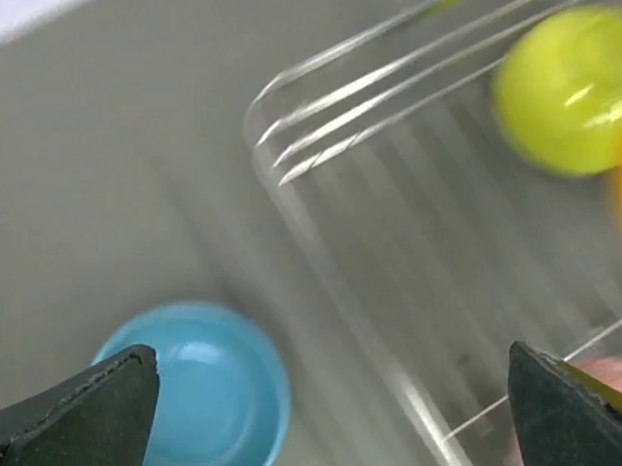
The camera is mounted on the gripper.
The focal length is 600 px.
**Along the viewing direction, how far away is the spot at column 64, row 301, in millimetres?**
approx. 382 mm

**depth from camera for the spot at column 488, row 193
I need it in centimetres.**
approx. 41.6 cm

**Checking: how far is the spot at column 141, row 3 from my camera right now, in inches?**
approx. 17.4 in

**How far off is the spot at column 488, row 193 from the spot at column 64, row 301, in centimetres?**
approx. 29.0 cm

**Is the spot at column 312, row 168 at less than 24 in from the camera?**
yep

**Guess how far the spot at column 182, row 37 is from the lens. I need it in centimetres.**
approx. 43.7 cm

